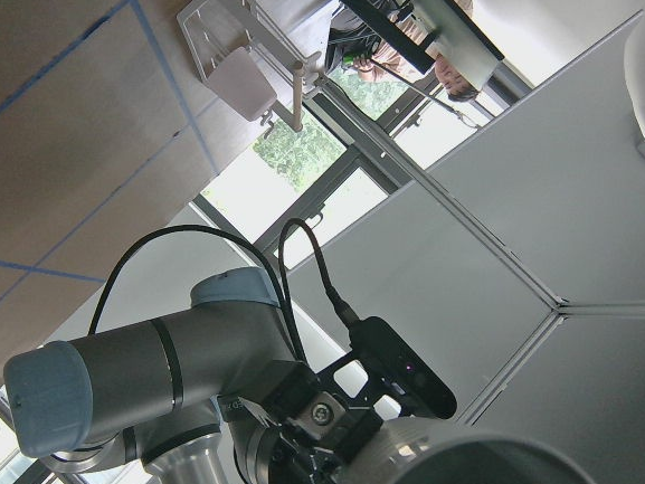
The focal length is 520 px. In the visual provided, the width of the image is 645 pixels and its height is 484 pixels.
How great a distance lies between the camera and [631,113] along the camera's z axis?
2424mm

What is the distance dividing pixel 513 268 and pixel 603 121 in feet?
4.686

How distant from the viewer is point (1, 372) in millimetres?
1229

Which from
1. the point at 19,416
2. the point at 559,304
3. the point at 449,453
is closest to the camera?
the point at 449,453

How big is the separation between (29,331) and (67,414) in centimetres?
92.4

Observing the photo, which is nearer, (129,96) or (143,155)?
(129,96)

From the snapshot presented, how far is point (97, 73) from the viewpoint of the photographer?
2.170ft

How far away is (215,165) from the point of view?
1307 millimetres

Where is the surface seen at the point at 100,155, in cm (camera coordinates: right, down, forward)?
(-35.3, -13.7, 82.3)

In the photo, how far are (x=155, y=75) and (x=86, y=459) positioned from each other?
1.747 feet

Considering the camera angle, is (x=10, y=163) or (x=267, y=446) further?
(x=10, y=163)

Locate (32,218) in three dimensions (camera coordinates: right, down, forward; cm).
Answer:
(-45.1, -3.7, 80.5)

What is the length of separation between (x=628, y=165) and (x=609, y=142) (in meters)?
0.146

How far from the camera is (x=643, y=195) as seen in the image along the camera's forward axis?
2443mm

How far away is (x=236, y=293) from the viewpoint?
1.572 feet

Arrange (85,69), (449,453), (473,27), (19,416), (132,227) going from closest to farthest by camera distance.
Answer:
(449,453) → (19,416) → (85,69) → (473,27) → (132,227)

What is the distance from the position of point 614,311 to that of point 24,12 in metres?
1.195

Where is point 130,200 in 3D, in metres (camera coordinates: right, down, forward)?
(-0.390, -0.084, 1.052)

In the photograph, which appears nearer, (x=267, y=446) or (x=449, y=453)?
(x=449, y=453)

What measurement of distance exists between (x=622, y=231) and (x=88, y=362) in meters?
2.575

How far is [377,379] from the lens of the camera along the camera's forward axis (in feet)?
1.222

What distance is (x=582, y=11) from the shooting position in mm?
2254

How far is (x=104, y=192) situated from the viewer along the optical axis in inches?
36.77
